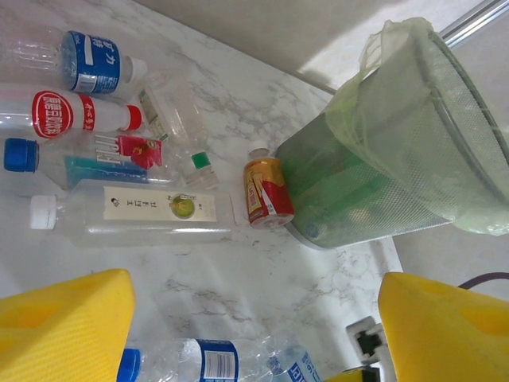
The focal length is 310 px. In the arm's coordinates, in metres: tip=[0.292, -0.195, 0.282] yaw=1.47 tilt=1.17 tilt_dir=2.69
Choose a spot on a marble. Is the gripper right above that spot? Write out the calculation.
Marble: at (253, 284)
Going straight down, the gripper lands at: (68, 337)
Offset right in the image ≈ 0.209 m
Offset up in the image ≈ 0.081 m
Image right, in the arm's axes = (cos(yaw), sin(yaw)) = (cos(1.47), sin(1.47)) = (0.101, 0.995)
Image up, in the arm's axes = (-sin(yaw), cos(yaw)) = (-0.995, 0.101)
Move = offset right × image right + offset up × image up = 0.209 × (0.101, 0.995) + 0.081 × (-0.995, 0.101) = (-0.059, 0.216) m
Goal = tip + move = (0.292, -0.195) + (-0.059, 0.216) = (0.233, 0.021) m
Distance to move = √((-0.059)² + 0.216²) = 0.224 m
Lined up (within 0.02 m)? 0.224 ≥ 0.02, so no
